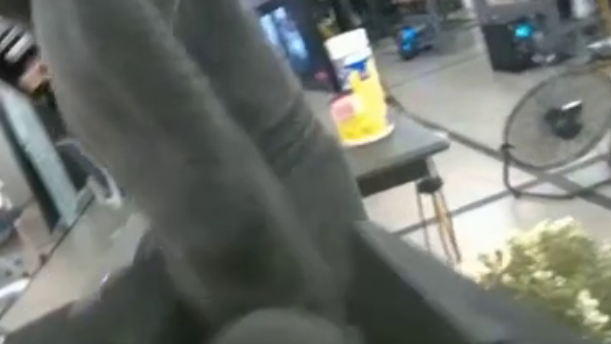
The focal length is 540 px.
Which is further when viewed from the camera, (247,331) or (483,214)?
(483,214)

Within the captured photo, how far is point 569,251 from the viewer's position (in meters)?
0.432

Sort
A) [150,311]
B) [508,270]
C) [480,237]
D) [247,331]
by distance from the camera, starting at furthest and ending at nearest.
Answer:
[480,237] > [508,270] > [247,331] > [150,311]

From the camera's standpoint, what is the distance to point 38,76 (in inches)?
10.07

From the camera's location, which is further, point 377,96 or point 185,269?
point 377,96

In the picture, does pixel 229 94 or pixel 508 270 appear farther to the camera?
pixel 508 270

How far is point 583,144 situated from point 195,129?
9.880 ft

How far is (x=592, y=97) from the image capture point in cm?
276.6

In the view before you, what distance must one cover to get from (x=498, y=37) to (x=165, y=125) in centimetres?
518.3

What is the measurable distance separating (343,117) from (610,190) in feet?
6.920

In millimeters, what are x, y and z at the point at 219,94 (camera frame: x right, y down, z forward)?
(-17, -15, 104)

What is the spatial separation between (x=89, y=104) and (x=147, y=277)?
29mm

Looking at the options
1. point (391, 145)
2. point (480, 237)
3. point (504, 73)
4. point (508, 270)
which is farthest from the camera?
point (504, 73)

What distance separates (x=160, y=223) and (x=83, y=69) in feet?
0.090

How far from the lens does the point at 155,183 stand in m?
0.085

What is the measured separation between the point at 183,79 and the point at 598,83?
3.065 m

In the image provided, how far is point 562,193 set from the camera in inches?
110.02

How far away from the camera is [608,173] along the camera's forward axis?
2822 millimetres

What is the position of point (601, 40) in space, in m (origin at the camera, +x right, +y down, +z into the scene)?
(2.302, -1.043, 4.474)

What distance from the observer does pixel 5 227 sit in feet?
13.703

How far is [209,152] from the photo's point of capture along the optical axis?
85 millimetres

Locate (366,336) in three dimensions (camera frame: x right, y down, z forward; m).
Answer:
(0.010, 0.029, 0.097)

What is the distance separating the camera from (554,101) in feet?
9.136
